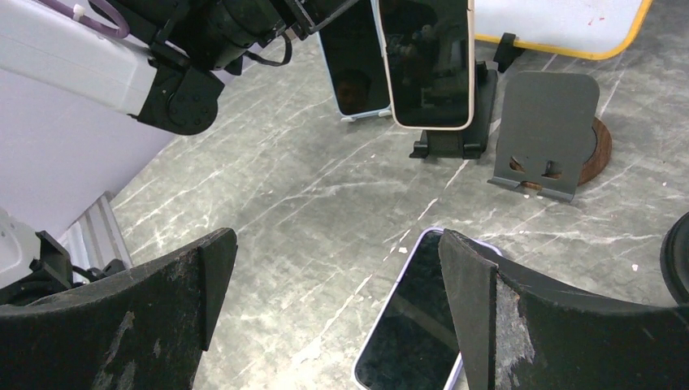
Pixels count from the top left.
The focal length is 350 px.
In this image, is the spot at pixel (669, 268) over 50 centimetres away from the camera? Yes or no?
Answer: No.
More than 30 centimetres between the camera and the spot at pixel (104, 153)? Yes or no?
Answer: Yes.
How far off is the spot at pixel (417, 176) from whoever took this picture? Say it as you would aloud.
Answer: Thirty-eight centimetres.
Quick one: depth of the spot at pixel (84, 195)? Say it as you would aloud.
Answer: Sixty-three centimetres.
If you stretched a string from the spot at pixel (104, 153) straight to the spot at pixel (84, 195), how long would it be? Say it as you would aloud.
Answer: Nine centimetres.
